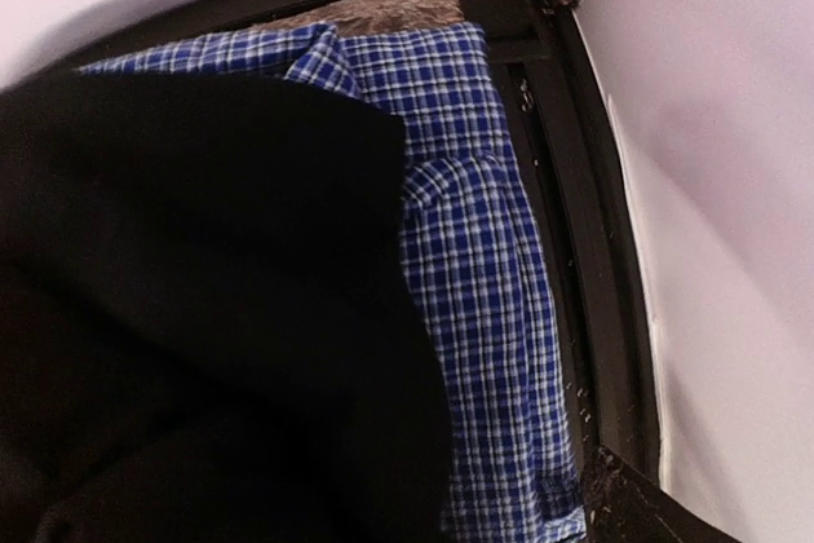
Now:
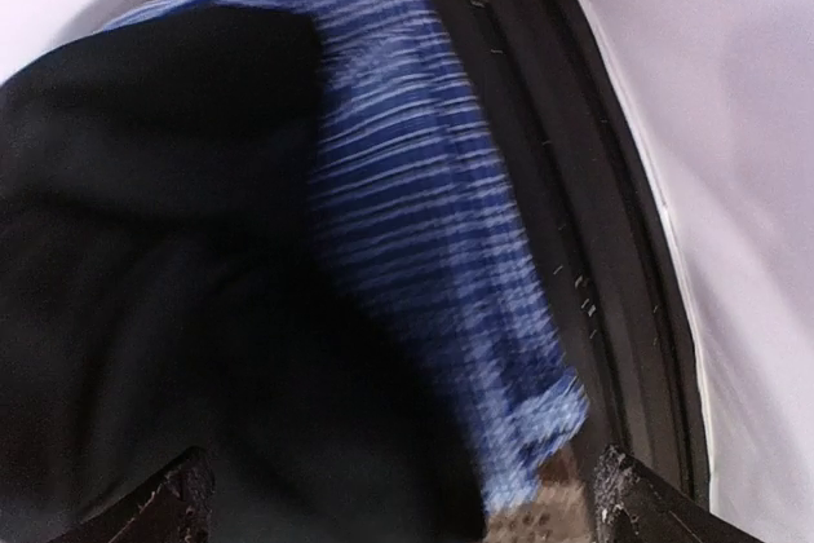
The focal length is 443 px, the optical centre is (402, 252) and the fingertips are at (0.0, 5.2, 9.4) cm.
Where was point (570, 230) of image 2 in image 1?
[579, 346]
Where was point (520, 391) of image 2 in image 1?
[546, 510]
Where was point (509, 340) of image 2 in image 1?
[543, 465]
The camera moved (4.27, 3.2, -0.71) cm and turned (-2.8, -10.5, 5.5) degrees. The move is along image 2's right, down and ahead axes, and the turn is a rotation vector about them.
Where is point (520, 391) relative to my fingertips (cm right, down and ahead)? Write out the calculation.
In image 1: (546, 510)
Lens distortion: too large to triangulate
Depth ≈ 12.6 cm
Right of the camera ≈ 3.6 cm
Down from the camera ≈ 4.2 cm
From the fingertips = (right, down, depth) − fingertips = (3.6, 4.2, 12.6) − (0.0, 5.2, 9.4) = (3.6, -1.0, 3.2) cm
If I closed now, would that point be between the fingertips? no
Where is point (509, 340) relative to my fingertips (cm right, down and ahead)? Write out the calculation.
In image 1: (543, 465)
Lens distortion: too large to triangulate
Depth ≈ 12.8 cm
Right of the camera = (x − centre x) × depth / focal length = (509 − 402) × 12.8 / 443 = 3.1 cm
Down from the camera = (y − centre y) × depth / focal length = (340 − 252) × 12.8 / 443 = 2.5 cm
From the fingertips = (right, down, depth) − fingertips = (3.1, 2.5, 12.8) − (0.0, 5.2, 9.4) = (3.1, -2.7, 3.4) cm
If I closed now, would that point be between the fingertips? no
